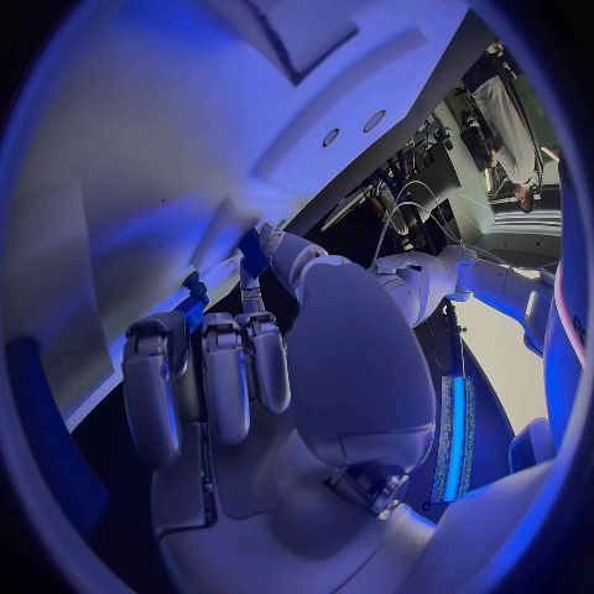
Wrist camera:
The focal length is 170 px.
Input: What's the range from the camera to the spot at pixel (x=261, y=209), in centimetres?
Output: 11.0 cm
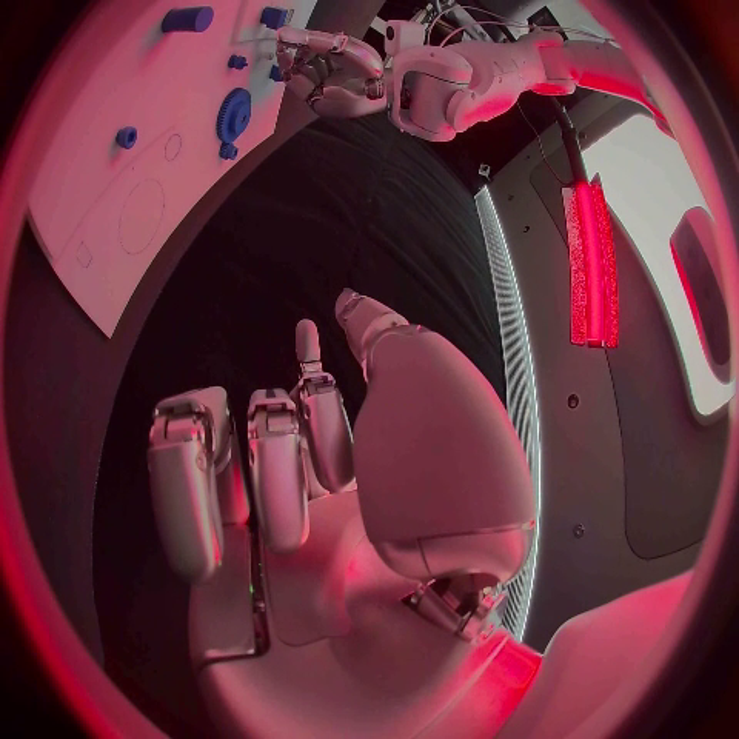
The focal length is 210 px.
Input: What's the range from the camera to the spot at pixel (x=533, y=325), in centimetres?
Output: 122.3 cm
